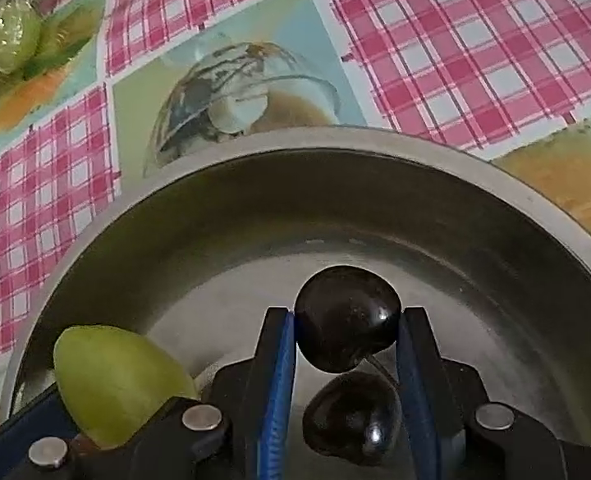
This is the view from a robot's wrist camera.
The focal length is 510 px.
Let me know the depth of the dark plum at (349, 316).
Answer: 11.5 centimetres or so.
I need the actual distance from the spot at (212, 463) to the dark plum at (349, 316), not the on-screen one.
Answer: Roughly 5.1 centimetres.
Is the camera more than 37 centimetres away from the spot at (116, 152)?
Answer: Nope
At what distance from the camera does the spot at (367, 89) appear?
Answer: Its depth is about 18.4 centimetres.
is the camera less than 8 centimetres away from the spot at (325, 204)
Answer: Nope
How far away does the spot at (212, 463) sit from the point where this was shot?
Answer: It's 7.6 centimetres away.
